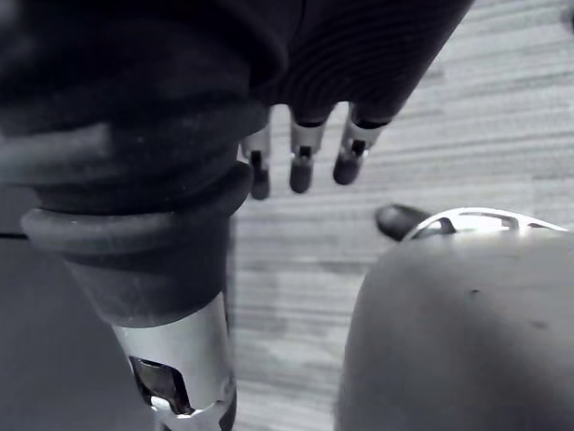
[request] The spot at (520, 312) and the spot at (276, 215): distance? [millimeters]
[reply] That's roughly 558 millimeters.
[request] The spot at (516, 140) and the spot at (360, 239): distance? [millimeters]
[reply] That's roughly 319 millimeters.
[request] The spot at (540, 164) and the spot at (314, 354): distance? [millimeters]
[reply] That's roughly 547 millimeters.
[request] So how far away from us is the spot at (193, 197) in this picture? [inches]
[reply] I'd say 2 inches.
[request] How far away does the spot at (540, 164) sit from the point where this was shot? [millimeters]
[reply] The camera is 495 millimeters from the spot at (540, 164).
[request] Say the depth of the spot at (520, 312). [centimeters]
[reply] It's 11 centimeters away.
